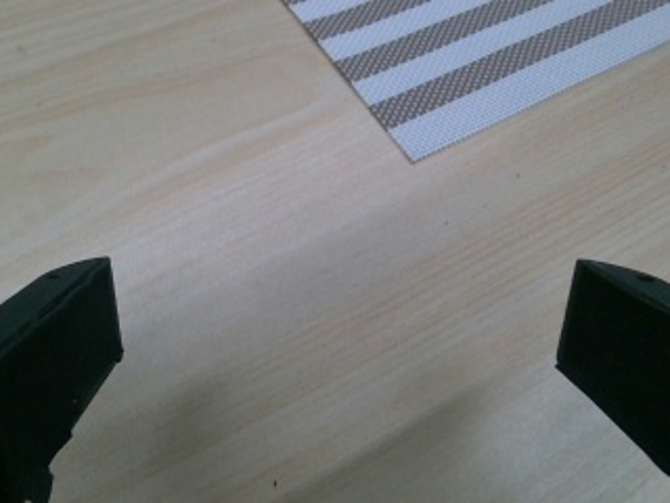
(1) Where along the depth axis is point (246, 434), counting from the camera (millimeters)? Just the number.
Solution: 109
(2) What depth does the camera see the placemat at (438, 95) at (millimeters)? Just the number.
Solution: 159
(3) I wonder if point (145, 357) is further away from the camera than point (658, 256). Write 1 for yes and 0 for no.
Solution: 0
(4) Distance between the placemat at (438, 95) and point (246, 434) please
Measure in millimeters. Just the number.
Solution: 124
(5) Measure the straight-line distance from point (467, 407) to point (145, 357). Measure in millimeters. Just the number.
Solution: 83
(6) Check the photo: how much farther is point (624, 258) than point (310, 380) (millimeters)? Just the number.
Solution: 22
